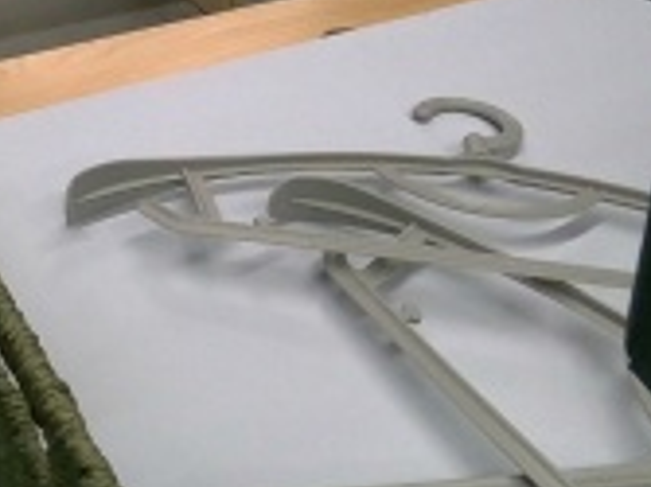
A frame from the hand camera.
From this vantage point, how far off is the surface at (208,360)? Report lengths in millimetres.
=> 356 millimetres
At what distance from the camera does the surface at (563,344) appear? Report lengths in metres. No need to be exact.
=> 0.40 metres
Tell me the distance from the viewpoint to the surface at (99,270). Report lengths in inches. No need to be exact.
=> 15 inches
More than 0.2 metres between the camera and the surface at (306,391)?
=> yes
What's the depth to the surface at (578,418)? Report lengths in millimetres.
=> 372 millimetres
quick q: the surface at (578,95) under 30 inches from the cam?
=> yes
